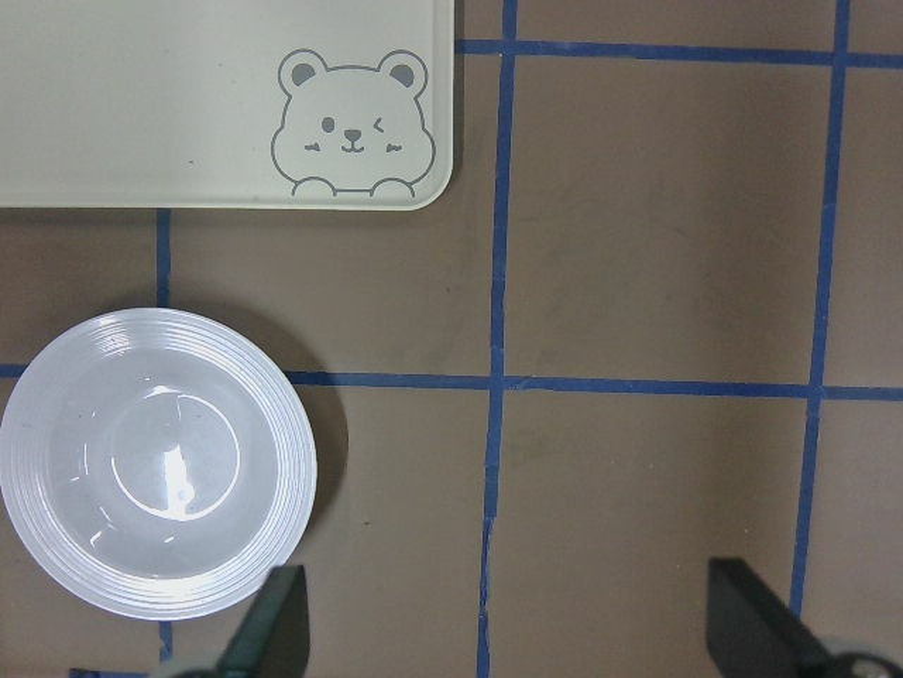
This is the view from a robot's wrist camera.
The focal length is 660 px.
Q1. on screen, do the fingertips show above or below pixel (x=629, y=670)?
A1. above

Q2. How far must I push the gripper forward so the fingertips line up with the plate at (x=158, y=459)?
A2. about 32.1 centimetres

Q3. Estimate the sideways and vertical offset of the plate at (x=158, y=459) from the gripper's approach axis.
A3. 23.2 centimetres to the left and 6.8 centimetres down

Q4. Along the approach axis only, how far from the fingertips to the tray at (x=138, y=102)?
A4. about 32.5 centimetres

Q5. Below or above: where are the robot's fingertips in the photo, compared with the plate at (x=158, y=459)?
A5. below

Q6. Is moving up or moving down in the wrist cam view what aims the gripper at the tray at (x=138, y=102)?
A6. up

